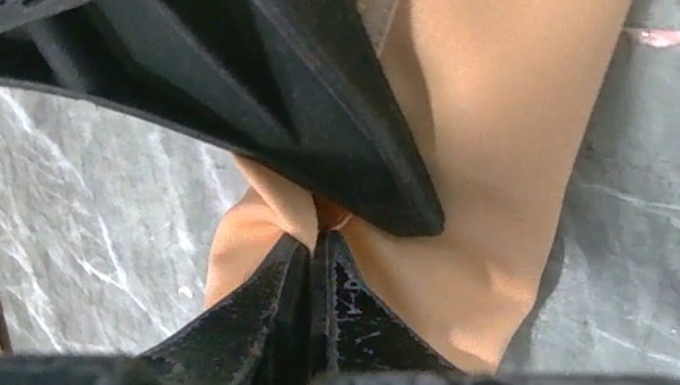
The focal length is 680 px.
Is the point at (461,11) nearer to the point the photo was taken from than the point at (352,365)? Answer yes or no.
No
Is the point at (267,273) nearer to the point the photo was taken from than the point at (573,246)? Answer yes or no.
Yes
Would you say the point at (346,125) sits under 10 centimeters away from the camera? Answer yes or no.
No
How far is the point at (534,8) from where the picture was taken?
Roughly 12 centimeters
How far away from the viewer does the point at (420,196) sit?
Roughly 14 centimeters
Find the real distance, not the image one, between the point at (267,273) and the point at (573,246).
Roughly 7 centimeters
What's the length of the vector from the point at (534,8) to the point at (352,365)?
Roughly 8 centimeters
